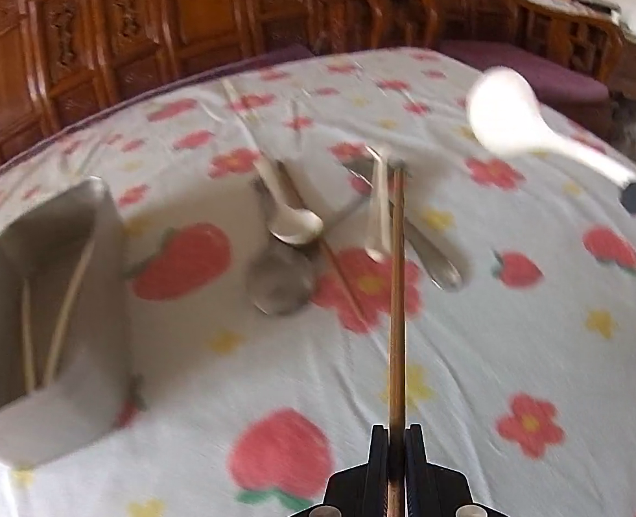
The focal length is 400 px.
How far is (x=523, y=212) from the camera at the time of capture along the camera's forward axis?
0.288 metres

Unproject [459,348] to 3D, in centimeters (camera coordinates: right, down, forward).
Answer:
(7.6, 4.8, 20.3)

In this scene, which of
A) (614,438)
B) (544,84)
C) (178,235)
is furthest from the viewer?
(544,84)

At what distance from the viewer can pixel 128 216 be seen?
345mm

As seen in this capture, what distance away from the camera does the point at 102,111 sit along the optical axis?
1.118 meters

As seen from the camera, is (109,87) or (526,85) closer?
(526,85)

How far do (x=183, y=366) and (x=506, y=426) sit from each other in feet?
0.584

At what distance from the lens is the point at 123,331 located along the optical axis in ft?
0.765

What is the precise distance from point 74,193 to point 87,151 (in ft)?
0.889

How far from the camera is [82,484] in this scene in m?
0.166

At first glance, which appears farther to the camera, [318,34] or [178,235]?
[318,34]

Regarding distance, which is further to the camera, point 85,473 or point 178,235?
point 178,235

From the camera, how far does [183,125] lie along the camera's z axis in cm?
49.5

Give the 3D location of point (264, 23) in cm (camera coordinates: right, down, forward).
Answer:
(-21.1, -77.7, 114.3)

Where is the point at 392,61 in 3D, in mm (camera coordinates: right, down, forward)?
(112, -355, 639)

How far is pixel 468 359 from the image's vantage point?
0.196 m

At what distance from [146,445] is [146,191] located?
0.873 ft

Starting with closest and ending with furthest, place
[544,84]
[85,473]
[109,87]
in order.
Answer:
1. [85,473]
2. [544,84]
3. [109,87]

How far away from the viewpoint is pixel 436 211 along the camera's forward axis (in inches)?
11.58

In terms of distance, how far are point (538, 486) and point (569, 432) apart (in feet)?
0.115

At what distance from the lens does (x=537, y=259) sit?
248 mm

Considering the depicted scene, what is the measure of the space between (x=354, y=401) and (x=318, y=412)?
1.9cm

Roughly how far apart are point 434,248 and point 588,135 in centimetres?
34.3
